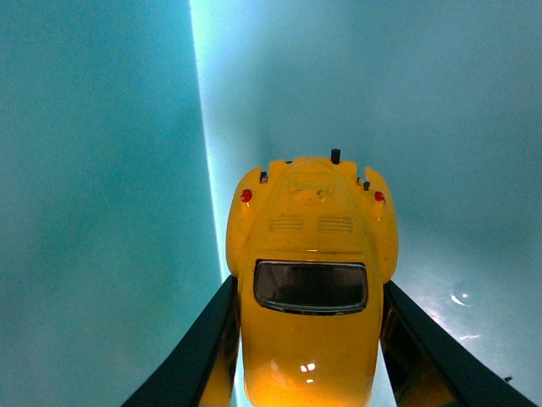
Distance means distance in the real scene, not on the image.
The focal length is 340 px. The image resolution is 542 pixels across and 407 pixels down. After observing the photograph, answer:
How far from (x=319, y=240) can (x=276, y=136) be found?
8.6cm

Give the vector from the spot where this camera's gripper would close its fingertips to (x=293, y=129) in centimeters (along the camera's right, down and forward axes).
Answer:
(0.1, -5.6, 4.7)

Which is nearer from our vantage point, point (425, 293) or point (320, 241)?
point (320, 241)

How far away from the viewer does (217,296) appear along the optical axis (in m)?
0.084

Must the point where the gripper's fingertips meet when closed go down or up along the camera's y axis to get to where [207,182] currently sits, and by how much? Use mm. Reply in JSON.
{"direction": "up", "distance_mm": 33}

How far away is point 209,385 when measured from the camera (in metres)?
0.065

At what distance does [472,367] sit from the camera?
6.6 centimetres

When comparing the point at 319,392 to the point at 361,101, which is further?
the point at 361,101

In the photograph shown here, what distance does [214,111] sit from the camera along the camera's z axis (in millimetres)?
157

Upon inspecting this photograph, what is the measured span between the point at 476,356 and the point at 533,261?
4.7cm

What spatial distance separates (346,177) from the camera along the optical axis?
0.085 meters

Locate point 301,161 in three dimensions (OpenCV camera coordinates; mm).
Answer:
(8, -12, 88)

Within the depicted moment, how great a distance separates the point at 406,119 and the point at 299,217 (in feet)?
0.276

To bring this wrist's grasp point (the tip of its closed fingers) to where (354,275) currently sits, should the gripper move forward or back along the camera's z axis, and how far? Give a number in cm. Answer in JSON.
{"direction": "back", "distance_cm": 2.6}

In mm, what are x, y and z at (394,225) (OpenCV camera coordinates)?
(31, 4, 84)

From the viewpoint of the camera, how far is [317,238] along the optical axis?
76 mm

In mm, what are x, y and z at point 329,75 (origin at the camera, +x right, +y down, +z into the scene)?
(25, -56, 141)

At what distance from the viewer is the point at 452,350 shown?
0.227 ft

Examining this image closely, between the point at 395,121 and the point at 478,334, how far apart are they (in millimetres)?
97

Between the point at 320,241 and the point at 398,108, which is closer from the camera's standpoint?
the point at 320,241

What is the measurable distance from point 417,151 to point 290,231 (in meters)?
0.086

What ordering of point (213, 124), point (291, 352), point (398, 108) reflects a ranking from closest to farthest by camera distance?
point (291, 352), point (398, 108), point (213, 124)

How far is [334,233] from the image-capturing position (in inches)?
3.01

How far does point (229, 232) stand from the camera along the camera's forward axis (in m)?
0.090

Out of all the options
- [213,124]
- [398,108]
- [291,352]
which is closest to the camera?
[291,352]

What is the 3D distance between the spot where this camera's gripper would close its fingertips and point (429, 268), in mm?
73

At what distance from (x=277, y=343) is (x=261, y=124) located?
0.103 m
